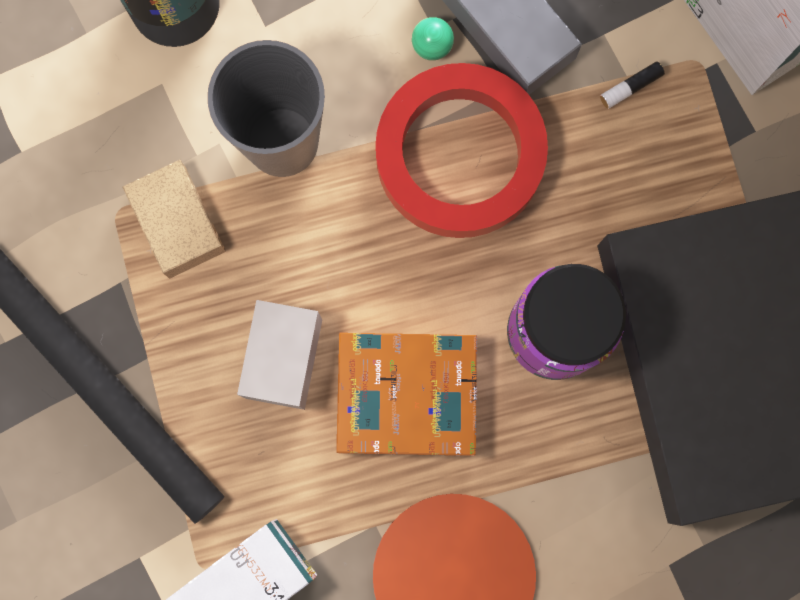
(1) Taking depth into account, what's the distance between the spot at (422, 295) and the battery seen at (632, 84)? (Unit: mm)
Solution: 194
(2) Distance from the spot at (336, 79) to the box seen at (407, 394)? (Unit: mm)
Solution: 217
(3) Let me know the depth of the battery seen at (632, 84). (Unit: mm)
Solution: 828
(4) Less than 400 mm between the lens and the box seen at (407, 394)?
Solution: nope
